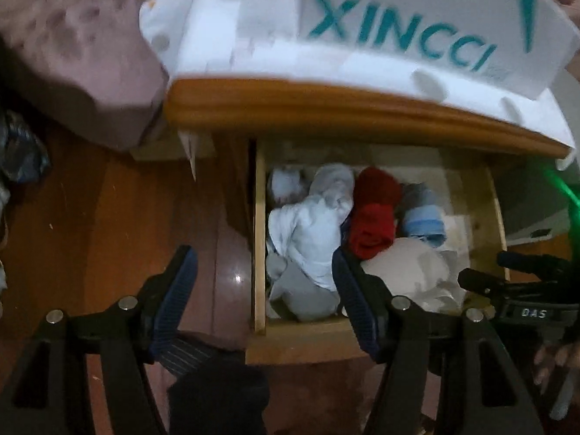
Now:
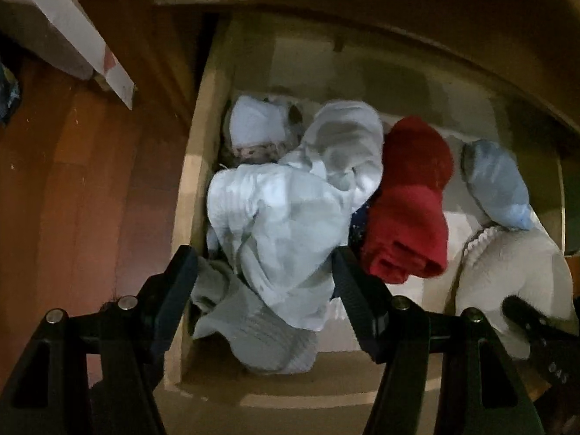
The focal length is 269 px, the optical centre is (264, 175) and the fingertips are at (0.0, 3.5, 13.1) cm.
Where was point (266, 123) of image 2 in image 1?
[291, 183]
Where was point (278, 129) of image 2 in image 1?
[296, 186]
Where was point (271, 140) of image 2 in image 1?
[295, 192]
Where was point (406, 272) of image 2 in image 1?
[375, 248]
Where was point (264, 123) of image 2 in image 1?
[290, 183]
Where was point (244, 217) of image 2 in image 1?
[290, 230]
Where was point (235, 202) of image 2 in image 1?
[284, 223]
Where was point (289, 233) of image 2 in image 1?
[313, 233]
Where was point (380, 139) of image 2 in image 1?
[352, 183]
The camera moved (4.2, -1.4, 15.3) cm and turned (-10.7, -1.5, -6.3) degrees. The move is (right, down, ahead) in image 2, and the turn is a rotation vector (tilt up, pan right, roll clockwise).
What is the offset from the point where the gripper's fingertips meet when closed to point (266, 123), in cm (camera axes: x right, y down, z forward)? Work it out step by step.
Match in image 1: (291, 183)
Lens distortion: small
With the camera's turn undone = (291, 183) rotated by (10.7, 1.5, 6.3) degrees = (300, 136)
Disparity in x = 300 − 266 = 34 px
Pixels from centre = 300 − 264 = 36 px
Depth = (focal length × move right − pixels from centre × move ahead) / disparity = (269 × 4.2 − 36 × 15.3) / 34 = (1129.8 − 550.8) / 34 = 579 / 34 = 17.0 cm
Right of the camera = (x − centre x) × depth / focal length = (266 − 264) × 17.0 / 269 = 0.1 cm
Down from the camera = (y − centre y) × depth / focal length = (123 − 175) × 17.0 / 269 = -3.3 cm
Offset = (right, down, depth) − fingertips = (0.1, -3.3, 17.0) − (0.0, 3.5, 13.1) = (0.1, -6.8, 3.9) cm
Is that point where the fingertips would close? no
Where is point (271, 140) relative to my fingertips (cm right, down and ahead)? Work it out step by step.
Match in image 1: (295, 192)
Lens distortion: small
With the camera's turn undone = (295, 192) rotated by (10.7, 1.5, 6.3) degrees = (303, 145)
Disparity in x = 303 − 271 = 32 px
Pixels from centre = 303 − 264 = 39 px
Depth = (focal length × move right − pixels from centre × move ahead) / disparity = (269 × 4.2 − 39 × 15.3) / 32 = (1129.8 − 596.7) / 32 = 533.1 / 32 = 16.7 cm
Right of the camera = (x − centre x) × depth / focal length = (271 − 264) × 16.7 / 269 = 0.4 cm
Down from the camera = (y − centre y) × depth / focal length = (140 − 175) × 16.7 / 269 = -2.2 cm
Offset = (right, down, depth) − fingertips = (0.4, -2.2, 16.7) − (0.0, 3.5, 13.1) = (0.4, -5.7, 3.6) cm
Is that point where the fingertips would close? no
